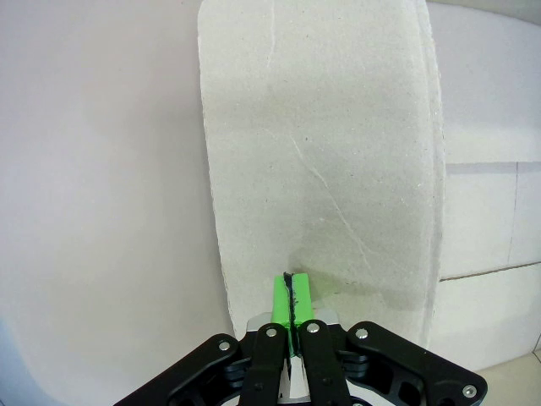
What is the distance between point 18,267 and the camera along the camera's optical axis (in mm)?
260

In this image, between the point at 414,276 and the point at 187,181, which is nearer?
the point at 414,276

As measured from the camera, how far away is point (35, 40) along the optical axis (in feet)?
0.656

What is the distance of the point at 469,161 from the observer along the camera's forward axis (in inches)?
7.62

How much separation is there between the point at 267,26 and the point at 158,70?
3.79 inches

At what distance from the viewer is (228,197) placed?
177 millimetres

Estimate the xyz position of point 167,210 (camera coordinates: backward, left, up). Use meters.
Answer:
(-0.224, 0.076, -0.003)

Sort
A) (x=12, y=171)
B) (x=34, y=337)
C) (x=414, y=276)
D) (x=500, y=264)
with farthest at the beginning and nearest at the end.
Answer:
(x=34, y=337) > (x=12, y=171) > (x=500, y=264) > (x=414, y=276)

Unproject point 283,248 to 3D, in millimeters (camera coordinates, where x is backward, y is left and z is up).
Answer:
(-175, -9, -25)

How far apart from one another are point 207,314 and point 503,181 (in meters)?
0.269

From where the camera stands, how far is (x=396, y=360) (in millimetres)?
88

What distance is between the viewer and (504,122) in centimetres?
18.3

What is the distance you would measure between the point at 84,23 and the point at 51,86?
6.4 centimetres

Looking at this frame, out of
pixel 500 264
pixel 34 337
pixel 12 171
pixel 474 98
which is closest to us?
pixel 474 98

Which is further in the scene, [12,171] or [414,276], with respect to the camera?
[12,171]

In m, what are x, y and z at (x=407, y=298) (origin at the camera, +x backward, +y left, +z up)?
(-0.163, -0.084, -0.055)

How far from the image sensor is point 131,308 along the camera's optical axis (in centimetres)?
25.0

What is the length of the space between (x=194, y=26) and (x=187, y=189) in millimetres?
121

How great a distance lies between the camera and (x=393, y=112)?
0.473ft

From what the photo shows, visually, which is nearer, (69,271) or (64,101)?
(64,101)

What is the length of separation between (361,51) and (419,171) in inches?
2.76

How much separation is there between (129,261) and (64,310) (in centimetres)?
12.3

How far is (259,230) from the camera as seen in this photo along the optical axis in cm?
17.6
